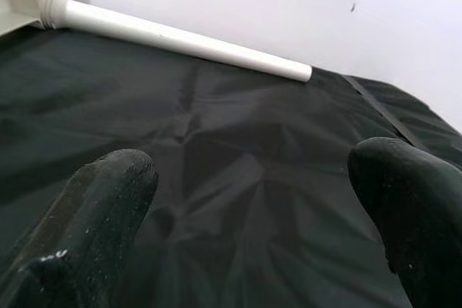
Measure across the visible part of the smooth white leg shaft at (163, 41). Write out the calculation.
Real size ≈ 36.1 cm
Endpoints: (41, 6), (288, 78)
Apparent size = √((288 - 41)² + (78 - 6)²) = 257 px
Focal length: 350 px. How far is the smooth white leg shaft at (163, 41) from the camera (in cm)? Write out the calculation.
Depth = focal length · real size / apparent size = 350 · 36.1 / 257 = 49.2 cm
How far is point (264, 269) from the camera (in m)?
0.191
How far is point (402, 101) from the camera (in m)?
0.569
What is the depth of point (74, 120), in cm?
29.4
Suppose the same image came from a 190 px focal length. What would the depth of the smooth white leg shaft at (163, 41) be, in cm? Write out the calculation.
Depth = focal length · real size / apparent size = 190 · 36.1 / 257 = 26.7 cm
